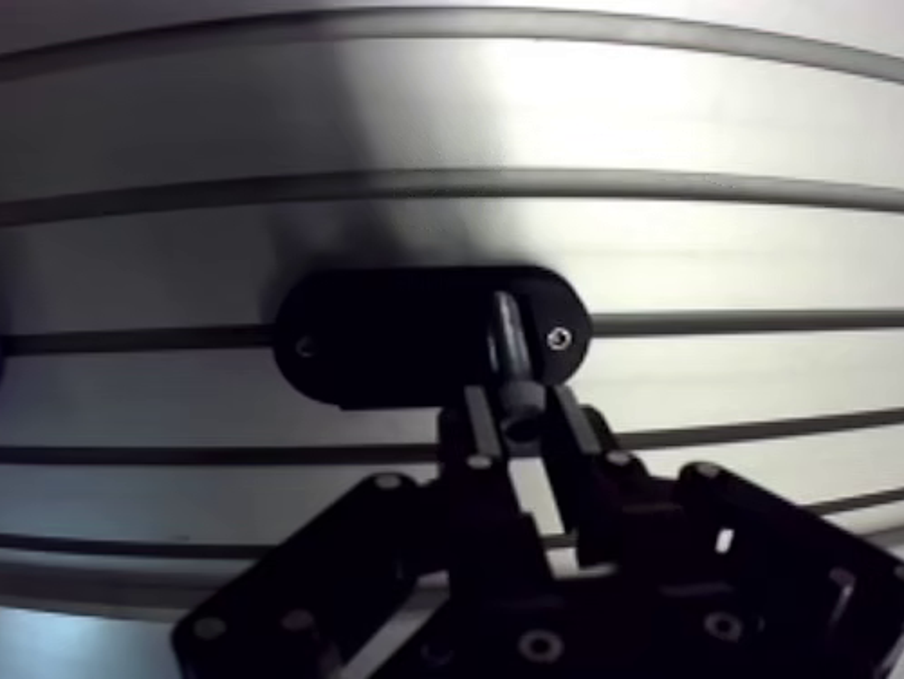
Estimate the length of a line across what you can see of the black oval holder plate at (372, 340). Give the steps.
Physical span ≈ 10.4 cm
Opposite edges: (271, 342), (592, 332)
Span in the image = √((592 - 271)² + (342 - 332)²) = 321 px
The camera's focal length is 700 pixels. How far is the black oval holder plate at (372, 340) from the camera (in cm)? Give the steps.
Depth = focal length × physical span / span in the image = 700 × 10.4 / 321 = 22.7 cm
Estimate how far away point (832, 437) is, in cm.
26.0
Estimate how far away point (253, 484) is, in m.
0.261
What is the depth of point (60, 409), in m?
0.244
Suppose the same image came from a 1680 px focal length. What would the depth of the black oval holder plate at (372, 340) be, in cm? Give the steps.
Depth = focal length × physical span / span in the image = 1680 × 10.4 / 321 = 54.4 cm
